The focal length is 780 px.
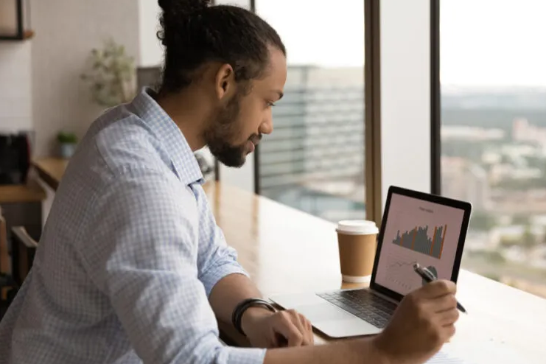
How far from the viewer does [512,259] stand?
2.69 m

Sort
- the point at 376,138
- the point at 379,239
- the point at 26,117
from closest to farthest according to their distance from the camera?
the point at 379,239 < the point at 376,138 < the point at 26,117

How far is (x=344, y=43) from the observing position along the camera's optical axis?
3.23 m

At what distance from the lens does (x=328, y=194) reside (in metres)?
3.70

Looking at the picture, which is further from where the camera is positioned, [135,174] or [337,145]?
[337,145]

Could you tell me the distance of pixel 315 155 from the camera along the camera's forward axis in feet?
12.6

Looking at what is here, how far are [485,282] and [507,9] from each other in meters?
1.31

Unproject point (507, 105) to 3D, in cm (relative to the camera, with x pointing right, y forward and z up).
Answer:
(78, 260, 26)

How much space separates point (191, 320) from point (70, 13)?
13.2 feet

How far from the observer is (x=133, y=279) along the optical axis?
41.3 inches

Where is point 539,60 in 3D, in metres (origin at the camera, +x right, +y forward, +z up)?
(0.90, 2.64, 0.41)

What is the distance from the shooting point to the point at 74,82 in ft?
15.5

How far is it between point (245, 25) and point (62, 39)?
357 centimetres

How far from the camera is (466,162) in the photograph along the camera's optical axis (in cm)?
264

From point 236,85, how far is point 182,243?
392 millimetres

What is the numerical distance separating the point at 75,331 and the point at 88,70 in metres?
3.71

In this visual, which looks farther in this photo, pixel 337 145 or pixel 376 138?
pixel 337 145

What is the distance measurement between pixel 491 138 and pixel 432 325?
1803mm

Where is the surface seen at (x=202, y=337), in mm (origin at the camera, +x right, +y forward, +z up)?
(-94, 1040, -207)

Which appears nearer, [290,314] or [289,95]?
[290,314]

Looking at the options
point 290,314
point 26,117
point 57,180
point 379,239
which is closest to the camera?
point 290,314

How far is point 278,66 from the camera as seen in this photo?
1412 millimetres

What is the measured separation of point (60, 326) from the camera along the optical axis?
1.24m
